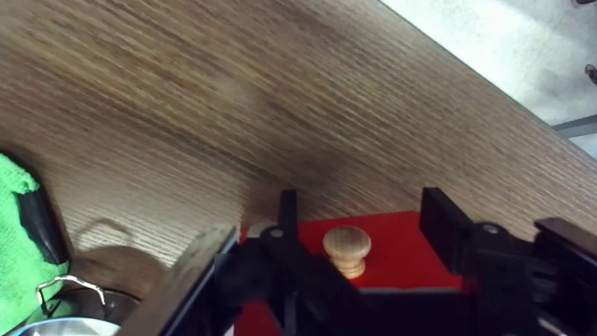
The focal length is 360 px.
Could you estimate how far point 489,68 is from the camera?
919 millimetres

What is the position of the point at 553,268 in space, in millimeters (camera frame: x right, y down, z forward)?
(80, 31, 111)

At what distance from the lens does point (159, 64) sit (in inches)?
7.34

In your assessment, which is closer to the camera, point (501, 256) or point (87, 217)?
point (501, 256)

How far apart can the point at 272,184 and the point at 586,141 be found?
1152mm

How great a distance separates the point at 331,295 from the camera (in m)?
0.08

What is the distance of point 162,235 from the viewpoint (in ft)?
0.75

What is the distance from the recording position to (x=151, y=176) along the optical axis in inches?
8.31

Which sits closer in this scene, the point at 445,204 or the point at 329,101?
the point at 445,204

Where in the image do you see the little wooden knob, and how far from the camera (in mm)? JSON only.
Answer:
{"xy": [347, 244], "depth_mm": 165}

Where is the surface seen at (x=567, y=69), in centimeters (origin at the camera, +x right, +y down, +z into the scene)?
(70.5, -25.7, 93.1)

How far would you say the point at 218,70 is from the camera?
7.47 inches

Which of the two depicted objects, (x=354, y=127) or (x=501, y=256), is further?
(x=354, y=127)

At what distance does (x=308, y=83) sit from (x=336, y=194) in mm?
71

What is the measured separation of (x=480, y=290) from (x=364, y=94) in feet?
0.44

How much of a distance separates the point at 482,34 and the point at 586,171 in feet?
2.54

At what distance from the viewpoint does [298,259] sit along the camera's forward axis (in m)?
0.10

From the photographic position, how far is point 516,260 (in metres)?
0.10
